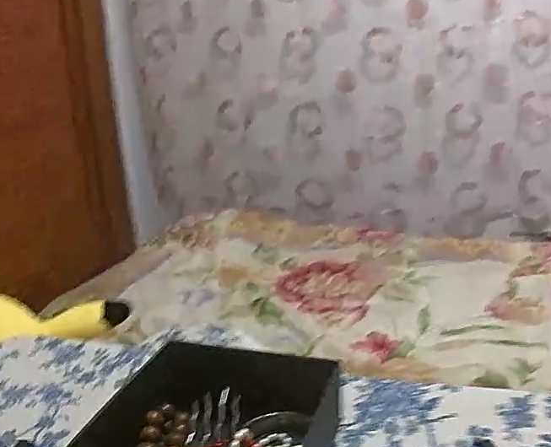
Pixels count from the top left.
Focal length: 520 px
Compute the depth of the surface at [327, 349] in camera coordinates.
=> ~0.93 meters
Estimate, in the real 3D scene, the distance from the surface at [207, 39] to the surface at [503, 35].
=> ~1.23 meters
How far away does the surface at [239, 195] sit from the point where this was shot?
=> ~2.34 meters
